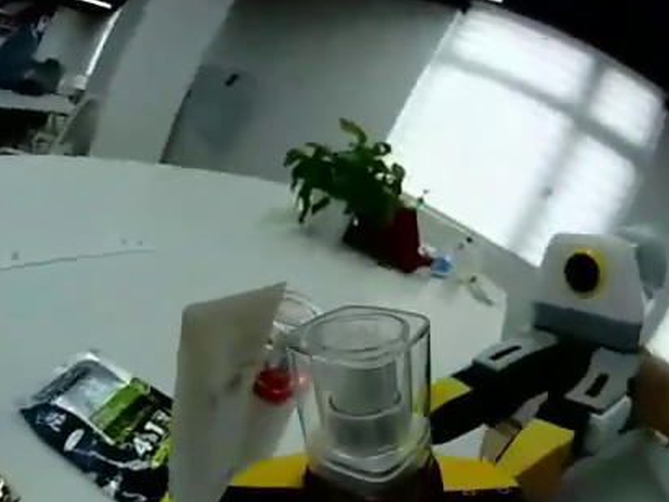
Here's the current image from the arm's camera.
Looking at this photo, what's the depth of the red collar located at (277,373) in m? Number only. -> 0.18
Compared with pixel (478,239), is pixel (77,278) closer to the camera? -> yes
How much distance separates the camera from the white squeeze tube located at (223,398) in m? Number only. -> 0.14
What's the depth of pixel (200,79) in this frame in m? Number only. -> 3.17
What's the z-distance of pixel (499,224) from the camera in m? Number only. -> 2.17
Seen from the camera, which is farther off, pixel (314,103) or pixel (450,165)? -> pixel (314,103)
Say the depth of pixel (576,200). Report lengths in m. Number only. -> 1.93
